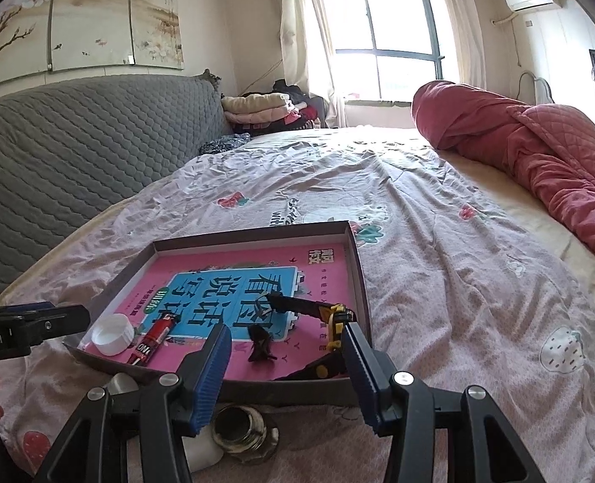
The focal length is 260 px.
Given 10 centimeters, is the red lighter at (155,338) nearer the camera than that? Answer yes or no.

No

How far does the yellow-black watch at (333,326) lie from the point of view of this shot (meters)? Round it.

The camera is 0.16 meters from the yellow-black watch at (333,326).

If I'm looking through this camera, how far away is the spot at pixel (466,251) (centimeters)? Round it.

Around 30 centimeters.

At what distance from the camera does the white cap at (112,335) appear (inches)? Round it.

Estimated at 8 inches.

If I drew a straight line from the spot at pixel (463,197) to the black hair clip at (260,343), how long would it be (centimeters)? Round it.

Best guess: 48 centimeters.

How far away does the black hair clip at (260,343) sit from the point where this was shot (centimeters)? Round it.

The black hair clip at (260,343) sits about 18 centimeters away.

